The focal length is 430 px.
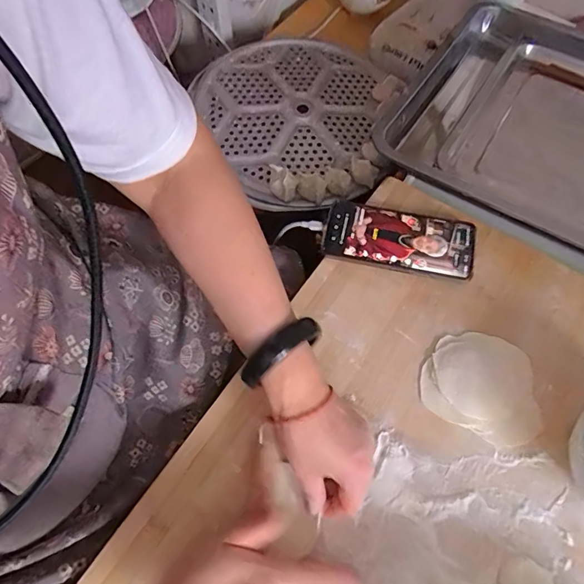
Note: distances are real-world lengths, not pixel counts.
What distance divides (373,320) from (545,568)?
25.7cm

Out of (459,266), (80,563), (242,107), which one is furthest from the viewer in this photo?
(242,107)

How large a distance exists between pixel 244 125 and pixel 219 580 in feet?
1.867

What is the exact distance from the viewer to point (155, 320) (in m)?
0.428

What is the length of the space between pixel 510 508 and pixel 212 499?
0.264 meters

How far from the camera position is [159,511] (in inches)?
15.01

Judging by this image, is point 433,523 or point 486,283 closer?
point 433,523

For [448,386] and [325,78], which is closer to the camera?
[448,386]

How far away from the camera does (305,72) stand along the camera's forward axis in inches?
27.93

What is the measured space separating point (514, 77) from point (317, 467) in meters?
0.684

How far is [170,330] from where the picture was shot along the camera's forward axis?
17.07 inches

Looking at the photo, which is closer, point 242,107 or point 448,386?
point 448,386

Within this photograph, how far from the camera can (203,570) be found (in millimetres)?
307

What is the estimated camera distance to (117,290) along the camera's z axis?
412 millimetres

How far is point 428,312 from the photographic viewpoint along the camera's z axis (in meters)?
0.456

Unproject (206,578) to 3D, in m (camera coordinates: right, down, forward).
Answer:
(-0.061, 0.203, 0.305)

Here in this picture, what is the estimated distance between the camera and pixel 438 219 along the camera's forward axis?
19.51 inches

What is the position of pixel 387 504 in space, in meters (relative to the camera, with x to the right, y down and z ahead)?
(0.085, 0.189, 0.382)

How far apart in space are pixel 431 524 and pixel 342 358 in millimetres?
164

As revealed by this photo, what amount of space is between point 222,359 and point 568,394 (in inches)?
13.79

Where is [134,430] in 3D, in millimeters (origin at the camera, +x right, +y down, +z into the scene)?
(-158, 140, 433)

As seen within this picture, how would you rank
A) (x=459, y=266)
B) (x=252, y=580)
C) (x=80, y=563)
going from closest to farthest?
1. (x=252, y=580)
2. (x=80, y=563)
3. (x=459, y=266)

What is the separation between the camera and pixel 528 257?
49.1cm
